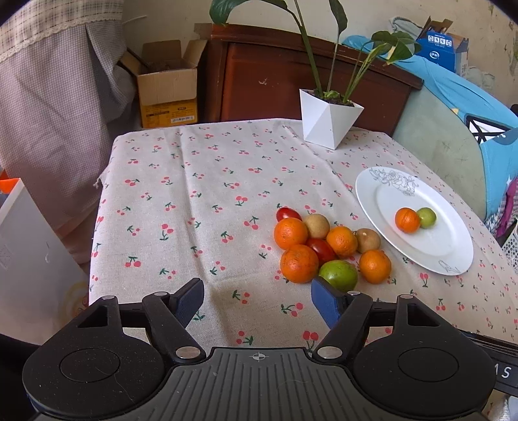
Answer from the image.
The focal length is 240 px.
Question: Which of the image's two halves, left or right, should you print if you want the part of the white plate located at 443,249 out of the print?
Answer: left

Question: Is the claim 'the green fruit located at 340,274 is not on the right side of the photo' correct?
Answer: no

